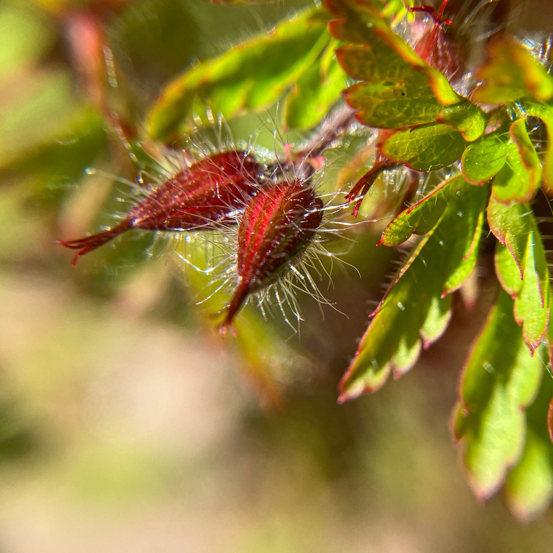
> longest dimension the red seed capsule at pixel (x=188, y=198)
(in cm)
1.0 cm
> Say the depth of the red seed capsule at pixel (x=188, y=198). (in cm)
3.5 cm
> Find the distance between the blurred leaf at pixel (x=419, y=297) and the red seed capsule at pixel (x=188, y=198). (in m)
0.013 m
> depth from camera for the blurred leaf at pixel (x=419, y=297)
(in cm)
3.7 cm
